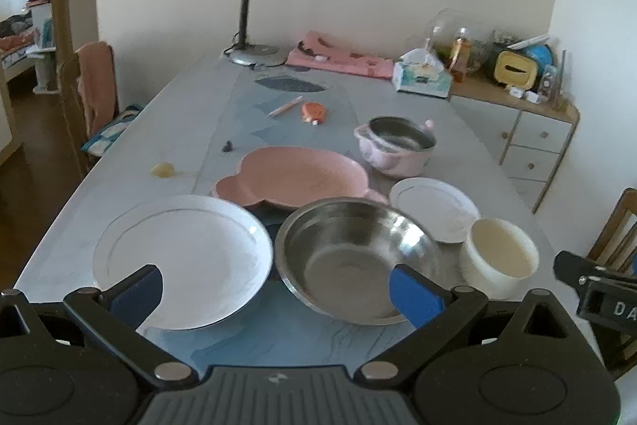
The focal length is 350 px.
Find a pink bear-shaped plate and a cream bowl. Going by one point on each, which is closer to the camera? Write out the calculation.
Pink bear-shaped plate: pixel (295, 178), depth ~ 55.5 cm
Cream bowl: pixel (499, 253), depth ~ 41.4 cm
Depths: 41.4 < 55.5
Closer to the camera: cream bowl
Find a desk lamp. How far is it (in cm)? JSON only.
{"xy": [244, 9], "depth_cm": 98.5}
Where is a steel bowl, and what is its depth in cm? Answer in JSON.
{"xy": [356, 260], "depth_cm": 42.6}
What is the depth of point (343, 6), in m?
1.130
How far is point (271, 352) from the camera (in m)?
0.320
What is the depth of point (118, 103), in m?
1.386
